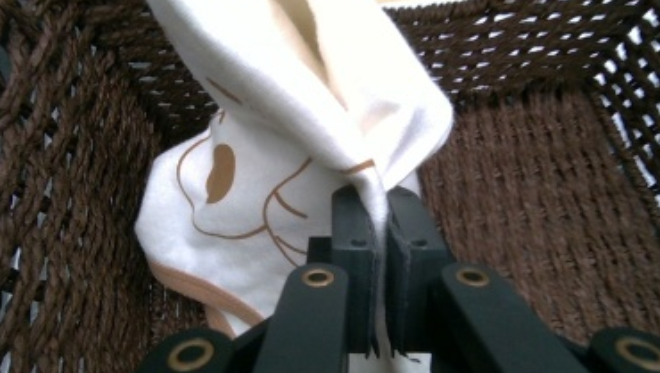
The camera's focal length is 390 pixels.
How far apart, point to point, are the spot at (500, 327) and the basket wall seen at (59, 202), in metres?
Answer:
0.13 m
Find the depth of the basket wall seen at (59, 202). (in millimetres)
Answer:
I'd say 123 mm.
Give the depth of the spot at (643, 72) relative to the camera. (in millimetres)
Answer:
The depth is 192 mm.
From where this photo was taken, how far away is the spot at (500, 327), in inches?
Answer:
2 in, roughly.
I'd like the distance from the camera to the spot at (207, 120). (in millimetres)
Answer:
214 mm.
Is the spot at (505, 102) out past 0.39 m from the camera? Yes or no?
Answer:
no
